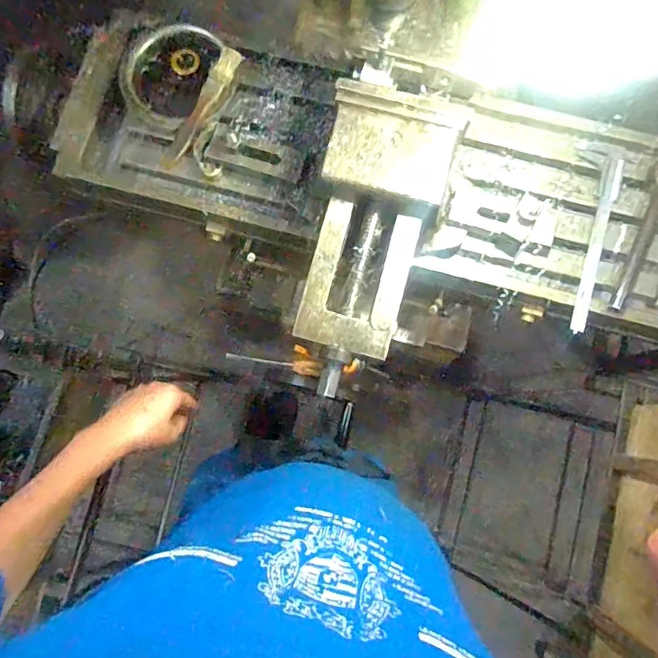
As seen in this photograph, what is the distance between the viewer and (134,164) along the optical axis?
64.4 cm

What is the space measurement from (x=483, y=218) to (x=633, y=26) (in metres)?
0.292

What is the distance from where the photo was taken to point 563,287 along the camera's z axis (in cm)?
60.1

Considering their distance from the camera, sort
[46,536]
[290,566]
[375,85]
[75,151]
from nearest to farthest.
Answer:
[290,566] < [46,536] < [375,85] < [75,151]

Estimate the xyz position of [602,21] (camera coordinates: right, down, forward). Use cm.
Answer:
(32.6, -36.6, 59.8)

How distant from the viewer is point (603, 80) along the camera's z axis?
2.011ft

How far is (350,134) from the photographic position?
0.488 metres

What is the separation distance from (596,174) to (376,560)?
520 millimetres

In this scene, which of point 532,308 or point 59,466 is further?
point 532,308

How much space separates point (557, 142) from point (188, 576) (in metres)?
0.627

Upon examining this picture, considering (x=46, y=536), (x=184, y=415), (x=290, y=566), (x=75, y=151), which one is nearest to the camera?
(x=290, y=566)

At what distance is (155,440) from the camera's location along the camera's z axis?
0.540 m

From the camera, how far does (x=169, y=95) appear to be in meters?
0.625

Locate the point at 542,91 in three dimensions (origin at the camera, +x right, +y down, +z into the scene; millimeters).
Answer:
(271, -302, 640)

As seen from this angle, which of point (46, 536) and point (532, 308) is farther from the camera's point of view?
point (532, 308)

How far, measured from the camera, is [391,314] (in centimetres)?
49.2

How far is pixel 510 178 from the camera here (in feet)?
2.001

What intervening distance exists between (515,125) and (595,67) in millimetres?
109

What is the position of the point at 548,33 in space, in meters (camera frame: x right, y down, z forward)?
(0.271, -0.366, 0.621)

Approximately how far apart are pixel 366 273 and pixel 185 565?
1.053ft

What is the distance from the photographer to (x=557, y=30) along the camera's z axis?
0.617m

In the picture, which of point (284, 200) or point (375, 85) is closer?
point (375, 85)

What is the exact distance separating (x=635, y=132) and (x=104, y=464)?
27.88 inches
